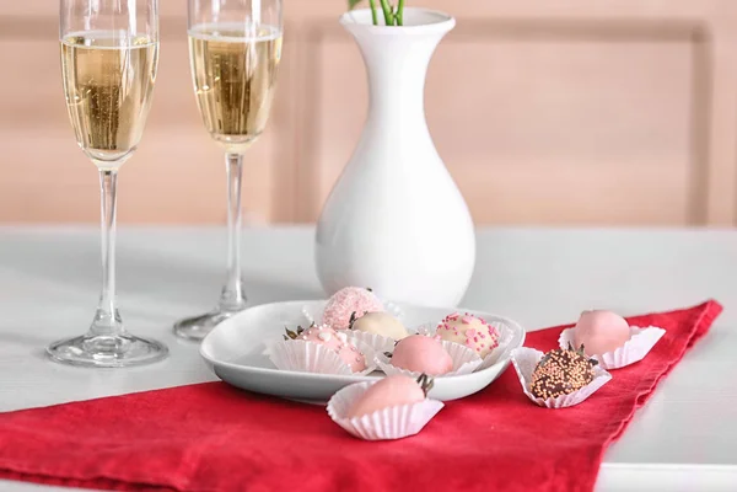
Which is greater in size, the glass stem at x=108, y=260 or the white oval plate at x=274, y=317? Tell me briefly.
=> The white oval plate is bigger in reality.
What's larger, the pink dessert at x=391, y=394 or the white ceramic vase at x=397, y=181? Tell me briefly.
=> bigger is the white ceramic vase
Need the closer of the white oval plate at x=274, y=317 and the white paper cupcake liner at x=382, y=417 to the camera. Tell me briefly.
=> The white paper cupcake liner is the nearer one.
